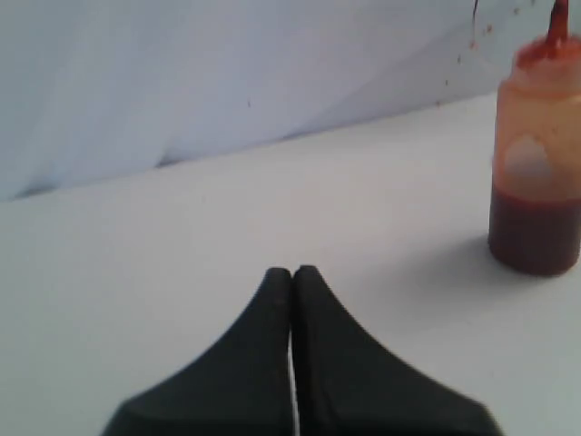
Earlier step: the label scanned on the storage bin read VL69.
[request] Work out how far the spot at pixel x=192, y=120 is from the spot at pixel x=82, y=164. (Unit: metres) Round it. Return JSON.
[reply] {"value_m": 0.17}
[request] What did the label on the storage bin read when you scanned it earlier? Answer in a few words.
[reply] It read VL69.
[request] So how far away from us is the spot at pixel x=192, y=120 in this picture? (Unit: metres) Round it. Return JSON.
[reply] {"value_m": 0.62}
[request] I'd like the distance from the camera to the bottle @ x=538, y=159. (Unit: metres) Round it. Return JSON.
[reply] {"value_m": 0.31}
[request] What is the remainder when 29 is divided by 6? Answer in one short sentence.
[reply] The remainder is 5.
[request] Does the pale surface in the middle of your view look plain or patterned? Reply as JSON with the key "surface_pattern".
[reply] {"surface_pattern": "plain"}
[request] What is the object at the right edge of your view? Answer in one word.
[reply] Bottle
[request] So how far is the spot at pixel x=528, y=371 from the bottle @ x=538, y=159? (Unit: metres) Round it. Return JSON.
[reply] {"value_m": 0.14}
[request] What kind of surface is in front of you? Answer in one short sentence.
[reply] It is a plain, flat, white surface like a tabletop.
